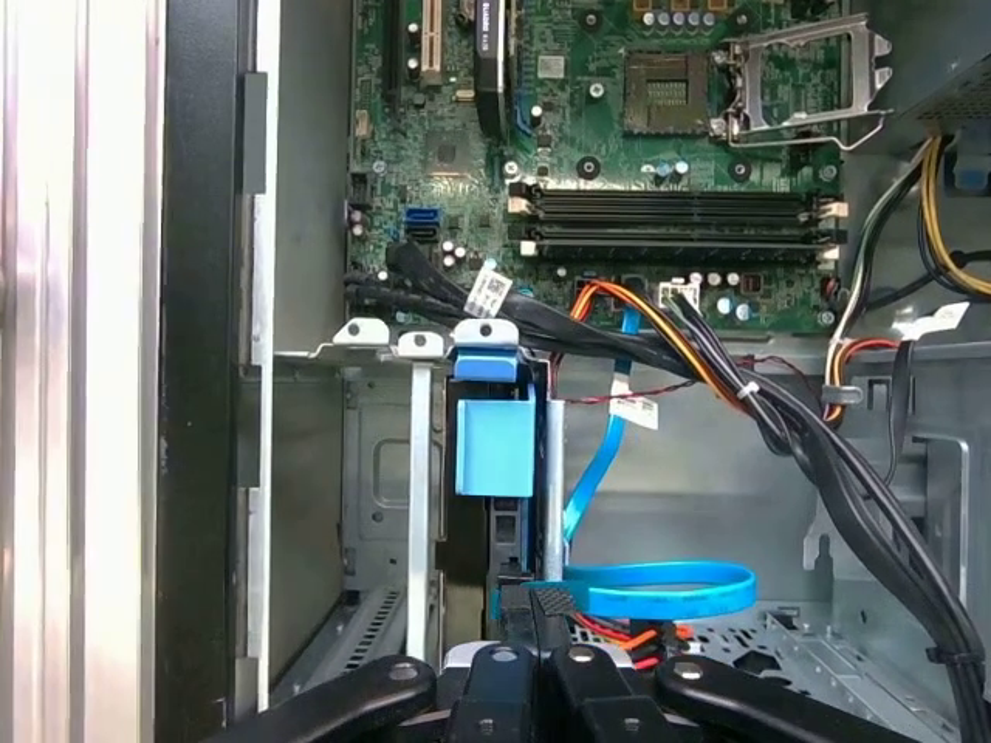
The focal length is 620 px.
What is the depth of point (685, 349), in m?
0.251
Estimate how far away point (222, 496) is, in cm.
15.3
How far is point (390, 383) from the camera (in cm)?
32.3
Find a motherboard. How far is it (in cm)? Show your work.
Pixel: (542, 140)
Edge pixels: (350, 167), (841, 167)
Apparent span = 841 - 350 = 491 px
Real span ≈ 24.3 cm
Distance from the camera = focal length * real span / apparent span = 620 * 24.3 / 491 = 30.7 cm
